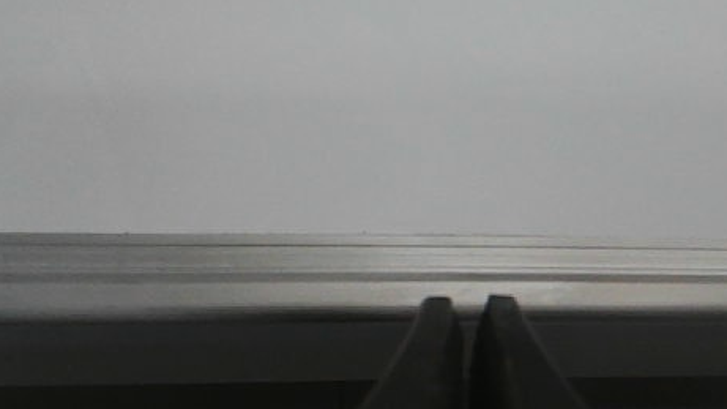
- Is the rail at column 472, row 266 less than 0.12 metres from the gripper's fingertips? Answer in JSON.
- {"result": true}
